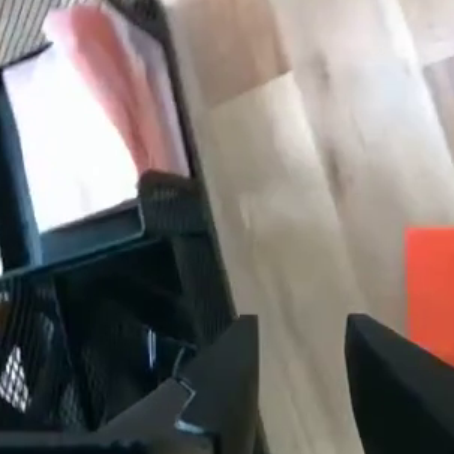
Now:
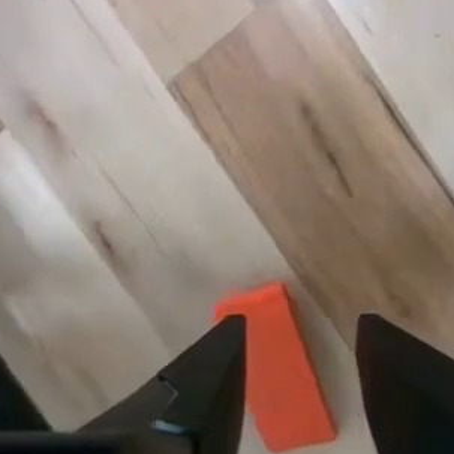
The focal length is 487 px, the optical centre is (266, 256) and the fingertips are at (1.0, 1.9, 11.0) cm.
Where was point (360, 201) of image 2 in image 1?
out of view
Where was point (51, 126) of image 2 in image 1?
[326, 77]
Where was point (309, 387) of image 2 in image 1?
out of view
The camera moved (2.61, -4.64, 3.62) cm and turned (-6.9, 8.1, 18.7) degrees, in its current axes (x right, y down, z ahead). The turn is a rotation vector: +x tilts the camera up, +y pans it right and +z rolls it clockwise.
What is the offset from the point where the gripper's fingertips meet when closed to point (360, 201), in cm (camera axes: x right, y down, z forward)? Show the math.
Match in image 1: out of view, so can't triangulate
Estimated depth ~ 10.7 cm
Right of the camera = (x - centre x) * depth / focal length = (360 - 266) * 10.7 / 487 = 2.1 cm
Down from the camera = (y - centre y) * depth / focal length = (201 - 256) * 10.7 / 487 = -1.2 cm
From the fingertips = (right, down, depth) - fingertips = (2.1, -1.2, 10.7) - (1.0, 1.9, 11.0) = (1.1, -3.1, -0.3) cm
Would closing now pinch that exact spot? no
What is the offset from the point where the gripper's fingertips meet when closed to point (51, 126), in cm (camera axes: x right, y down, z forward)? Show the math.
Match in image 1: (326, 77)
Lens distortion: small
Corrected for the turn = (326, 77) rotated by (6.9, -8.1, -18.7) degrees = (186, 9)
Parallax in x = 186 - 51 = 135 px
Pixels from centre = 186 - 266 = -80 px
Depth = (focal length * move right - pixels from centre * move ahead) / parallax = (487 * 2.61 - (-80) * 3.62) / 135 = (1271.07 - (-289.6)) / 135 = 1560.67 / 135 = 11.6 cm
Right of the camera = (x - centre x) * depth / focal length = (51 - 266) * 11.6 / 487 = -5.1 cm
Down from the camera = (y - centre y) * depth / focal length = (126 - 256) * 11.6 / 487 = -3.1 cm
From the fingertips = (right, down, depth) - fingertips = (-5.1, -3.1, 11.6) - (1.0, 1.9, 11.0) = (-6.1, -5.0, 0.6) cm
Would closing now pinch that exact spot? no
